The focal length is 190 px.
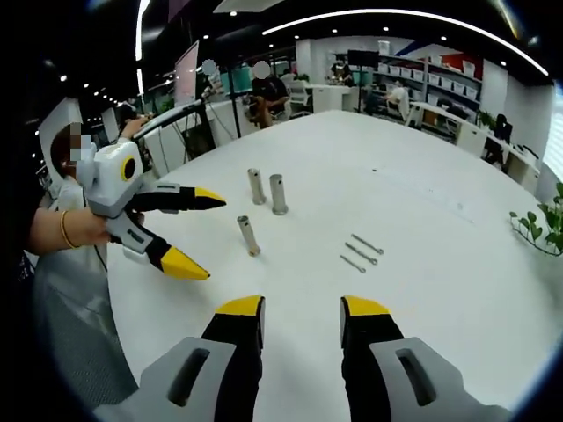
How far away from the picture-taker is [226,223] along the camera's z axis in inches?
11.63

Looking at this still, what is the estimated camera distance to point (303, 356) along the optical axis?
0.480ft

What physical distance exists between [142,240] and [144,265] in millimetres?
150

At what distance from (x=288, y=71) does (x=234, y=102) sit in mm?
4584

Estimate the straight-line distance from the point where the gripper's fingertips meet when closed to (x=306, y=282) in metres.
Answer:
0.089

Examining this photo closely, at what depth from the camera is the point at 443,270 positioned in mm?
194

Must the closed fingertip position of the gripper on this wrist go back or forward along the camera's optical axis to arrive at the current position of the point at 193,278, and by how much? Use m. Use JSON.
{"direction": "forward", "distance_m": 0.023}

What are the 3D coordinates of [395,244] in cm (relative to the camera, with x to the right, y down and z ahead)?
(14.7, 4.4, 24.0)

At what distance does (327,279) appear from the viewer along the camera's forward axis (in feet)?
0.699

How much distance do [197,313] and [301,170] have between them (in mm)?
339

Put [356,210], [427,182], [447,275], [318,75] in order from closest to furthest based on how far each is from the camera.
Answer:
[447,275], [356,210], [427,182], [318,75]

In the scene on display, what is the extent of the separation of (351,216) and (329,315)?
162 millimetres

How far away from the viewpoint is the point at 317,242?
0.256 m

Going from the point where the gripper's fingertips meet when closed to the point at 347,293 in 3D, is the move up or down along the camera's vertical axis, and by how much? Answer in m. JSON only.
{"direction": "down", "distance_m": 0.029}

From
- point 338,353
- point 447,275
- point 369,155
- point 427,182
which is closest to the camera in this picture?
point 338,353

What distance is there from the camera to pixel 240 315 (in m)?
0.079

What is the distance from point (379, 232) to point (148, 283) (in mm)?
365

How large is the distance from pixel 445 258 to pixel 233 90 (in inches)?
75.74

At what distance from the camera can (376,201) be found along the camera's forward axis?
31.4 centimetres

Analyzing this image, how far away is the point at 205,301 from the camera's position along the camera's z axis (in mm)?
194

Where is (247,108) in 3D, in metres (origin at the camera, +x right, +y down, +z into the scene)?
(-0.575, -1.331, 2.023)

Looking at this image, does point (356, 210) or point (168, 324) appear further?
point (356, 210)

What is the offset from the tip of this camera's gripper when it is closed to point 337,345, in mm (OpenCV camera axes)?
(41, 71, 27)

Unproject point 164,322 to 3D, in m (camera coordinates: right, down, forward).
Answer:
(-0.166, 0.138, 0.166)

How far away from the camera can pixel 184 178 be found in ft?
1.441

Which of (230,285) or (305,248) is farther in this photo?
(305,248)

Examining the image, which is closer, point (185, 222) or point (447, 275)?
point (447, 275)
